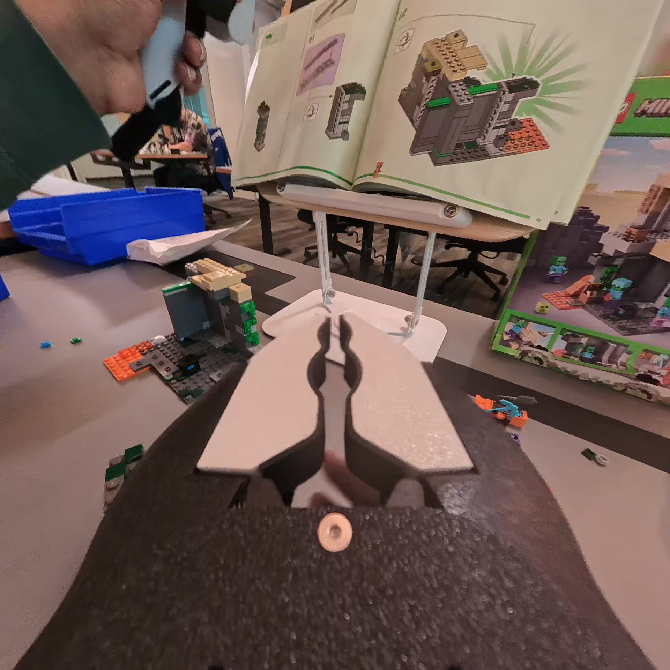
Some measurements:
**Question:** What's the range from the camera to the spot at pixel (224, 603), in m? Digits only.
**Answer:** 0.042

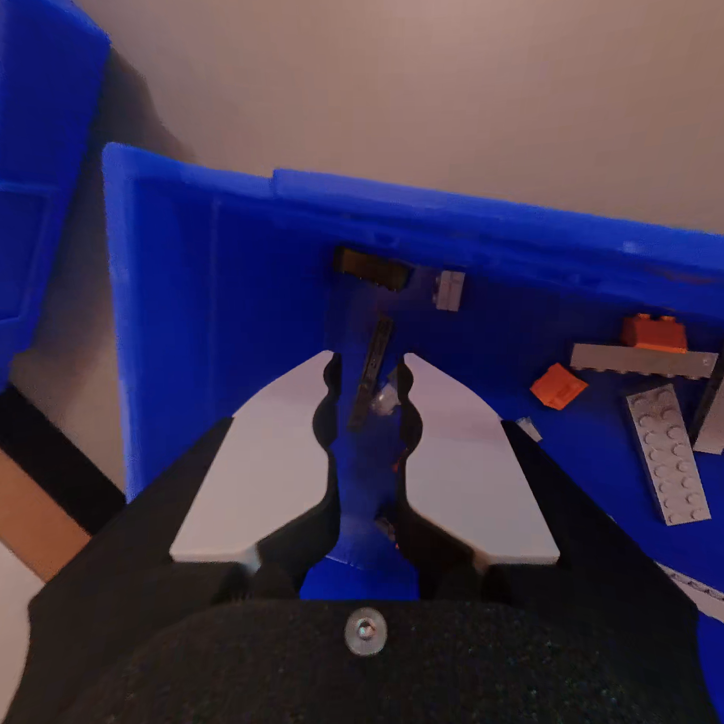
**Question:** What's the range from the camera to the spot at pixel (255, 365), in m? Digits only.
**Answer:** 0.134

